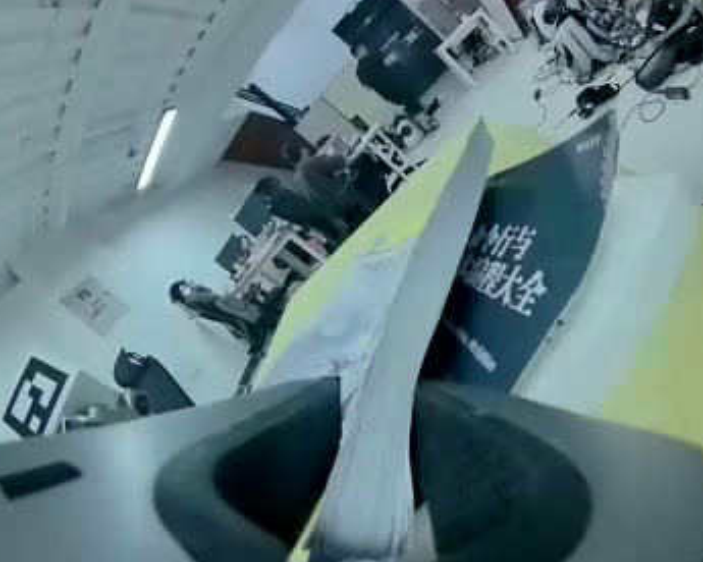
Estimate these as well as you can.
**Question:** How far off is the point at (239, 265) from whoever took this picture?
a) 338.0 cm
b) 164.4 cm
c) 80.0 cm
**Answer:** a)

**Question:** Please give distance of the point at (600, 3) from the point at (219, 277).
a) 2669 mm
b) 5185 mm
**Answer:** b)

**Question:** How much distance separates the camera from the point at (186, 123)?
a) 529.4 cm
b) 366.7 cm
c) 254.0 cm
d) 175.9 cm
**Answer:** b)

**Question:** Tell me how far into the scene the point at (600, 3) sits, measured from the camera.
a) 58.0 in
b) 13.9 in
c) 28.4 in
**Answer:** a)

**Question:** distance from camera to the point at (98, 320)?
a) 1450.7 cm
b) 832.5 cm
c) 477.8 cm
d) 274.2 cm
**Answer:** d)

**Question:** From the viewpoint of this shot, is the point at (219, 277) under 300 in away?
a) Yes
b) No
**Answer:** a)

